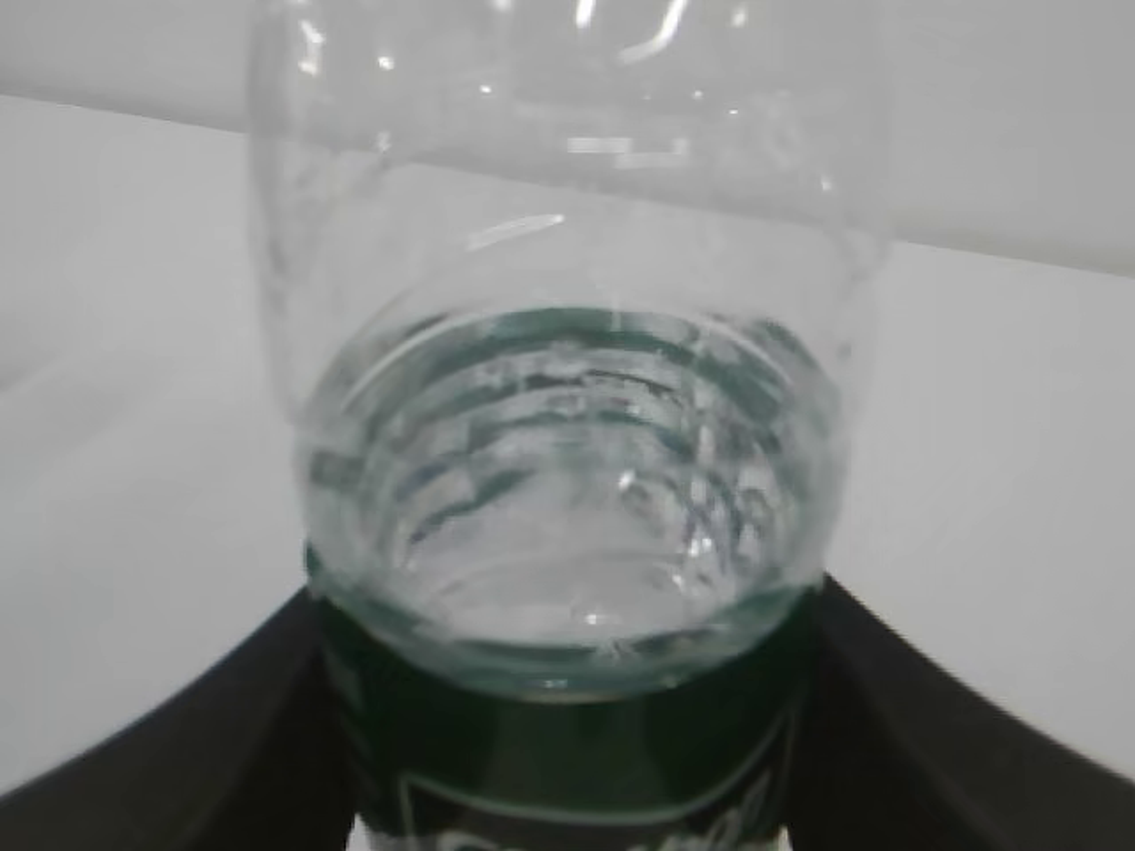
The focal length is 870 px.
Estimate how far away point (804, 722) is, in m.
0.096
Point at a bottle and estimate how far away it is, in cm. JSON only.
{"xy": [605, 195], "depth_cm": 47.3}
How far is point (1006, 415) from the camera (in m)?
0.346
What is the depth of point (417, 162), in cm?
49.3
